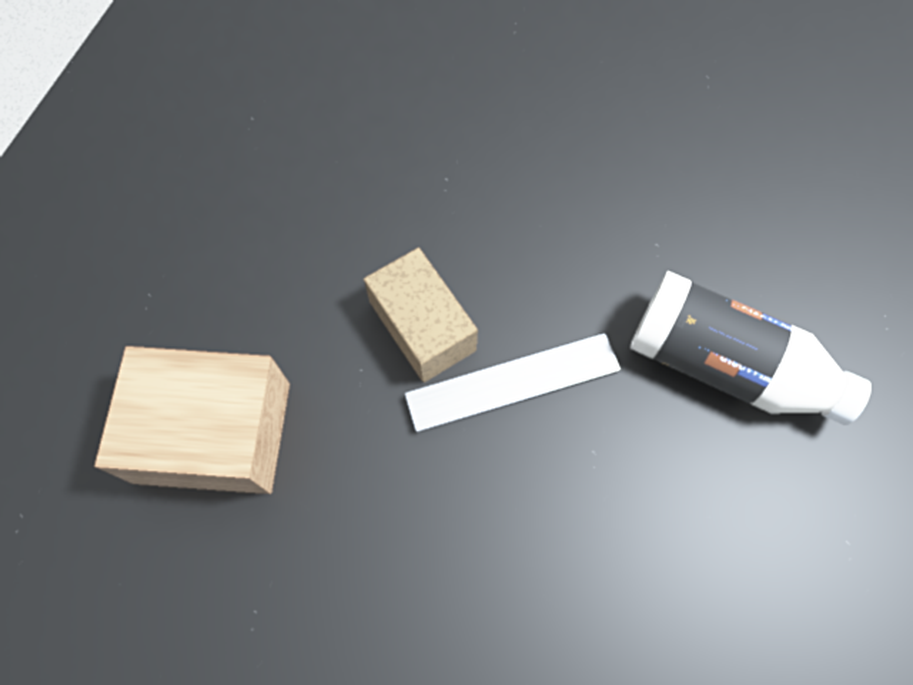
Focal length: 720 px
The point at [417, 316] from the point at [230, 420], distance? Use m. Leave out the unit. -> 0.13
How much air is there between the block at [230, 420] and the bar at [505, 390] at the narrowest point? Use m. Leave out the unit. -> 0.08
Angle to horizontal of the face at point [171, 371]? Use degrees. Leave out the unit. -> 0
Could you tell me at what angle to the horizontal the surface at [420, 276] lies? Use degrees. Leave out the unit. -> 0
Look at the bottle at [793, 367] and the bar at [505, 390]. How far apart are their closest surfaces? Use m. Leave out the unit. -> 0.01
